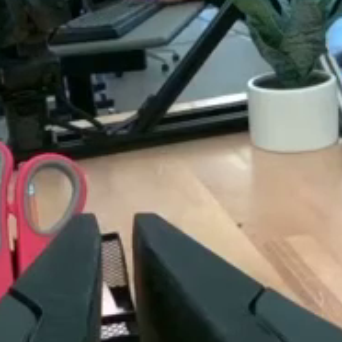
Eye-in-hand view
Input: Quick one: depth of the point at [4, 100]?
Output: 28.2 in
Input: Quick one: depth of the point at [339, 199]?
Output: 23.0 in
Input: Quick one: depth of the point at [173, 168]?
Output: 27.1 in
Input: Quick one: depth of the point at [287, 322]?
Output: 2.7 in
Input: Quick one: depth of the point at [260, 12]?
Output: 25.7 in
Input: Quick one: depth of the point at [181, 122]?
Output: 31.8 in
